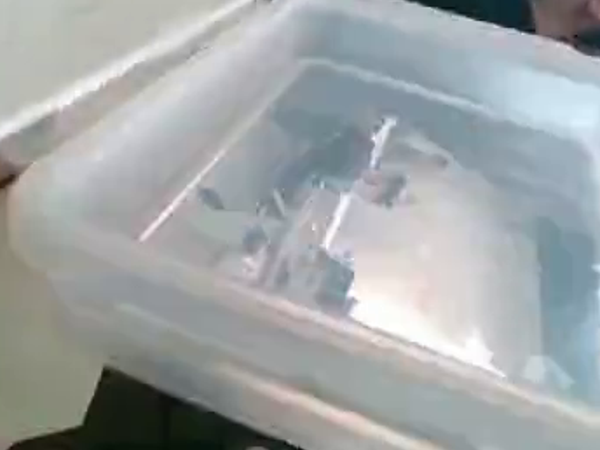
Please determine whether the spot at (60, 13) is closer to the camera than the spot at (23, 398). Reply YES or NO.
YES

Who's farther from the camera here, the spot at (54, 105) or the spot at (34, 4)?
The spot at (34, 4) is more distant.

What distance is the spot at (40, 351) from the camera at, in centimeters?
29 cm from the camera.

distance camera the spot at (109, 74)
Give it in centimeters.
Somewhere near 16 cm.

